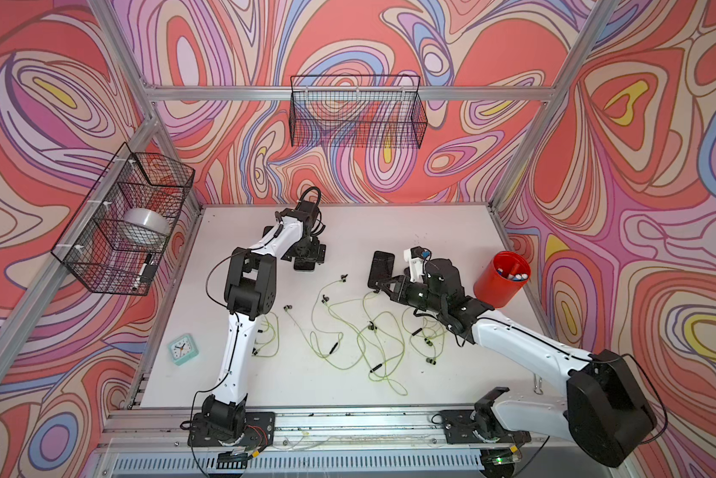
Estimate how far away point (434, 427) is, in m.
0.766
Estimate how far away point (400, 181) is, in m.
1.191
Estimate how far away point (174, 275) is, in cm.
108.2
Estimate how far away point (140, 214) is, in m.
0.760
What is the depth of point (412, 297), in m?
0.733
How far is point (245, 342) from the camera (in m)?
0.643
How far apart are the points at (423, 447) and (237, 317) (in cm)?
53.2
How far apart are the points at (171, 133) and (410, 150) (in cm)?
79.7
